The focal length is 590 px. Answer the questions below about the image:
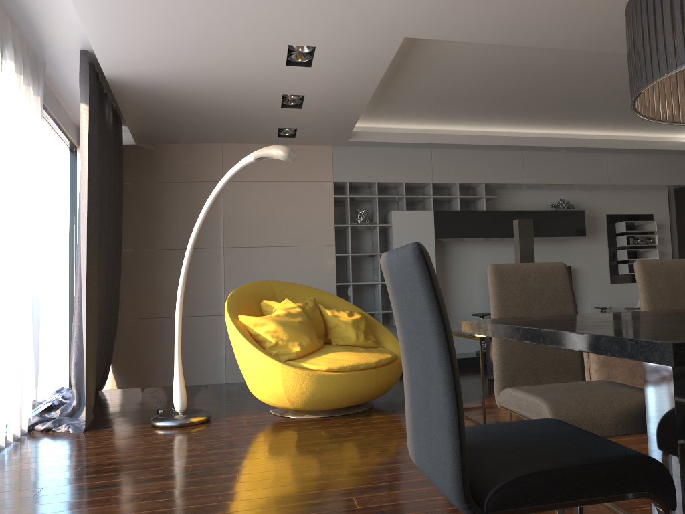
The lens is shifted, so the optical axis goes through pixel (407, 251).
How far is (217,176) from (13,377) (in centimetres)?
297

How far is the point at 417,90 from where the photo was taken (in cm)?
536

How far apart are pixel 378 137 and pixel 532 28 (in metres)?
2.88

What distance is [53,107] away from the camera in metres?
5.06

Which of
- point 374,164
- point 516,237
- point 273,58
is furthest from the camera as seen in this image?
point 374,164

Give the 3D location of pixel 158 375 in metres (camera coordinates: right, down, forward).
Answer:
(-2.52, 1.26, 5.96)

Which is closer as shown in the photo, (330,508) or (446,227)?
(330,508)

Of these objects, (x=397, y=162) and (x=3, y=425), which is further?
(x=397, y=162)

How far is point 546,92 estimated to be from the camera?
553 cm

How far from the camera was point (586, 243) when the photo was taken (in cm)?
757

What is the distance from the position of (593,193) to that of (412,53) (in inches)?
158

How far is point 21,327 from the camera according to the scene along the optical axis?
3.96 meters

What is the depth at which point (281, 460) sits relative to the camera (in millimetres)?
3112

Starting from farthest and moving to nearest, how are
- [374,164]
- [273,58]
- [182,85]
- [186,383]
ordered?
[374,164]
[186,383]
[182,85]
[273,58]

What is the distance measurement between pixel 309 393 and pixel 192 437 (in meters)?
0.77

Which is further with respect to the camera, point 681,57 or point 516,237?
point 516,237

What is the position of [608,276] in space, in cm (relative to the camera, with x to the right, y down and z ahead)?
(260, 33, 762)

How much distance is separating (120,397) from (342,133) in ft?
10.7

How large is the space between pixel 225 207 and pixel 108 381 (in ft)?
6.89

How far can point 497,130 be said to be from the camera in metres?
6.82

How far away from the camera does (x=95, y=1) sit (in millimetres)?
3197

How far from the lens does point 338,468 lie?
2.93m

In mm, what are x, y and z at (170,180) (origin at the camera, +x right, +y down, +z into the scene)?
(-2462, -735, 6115)
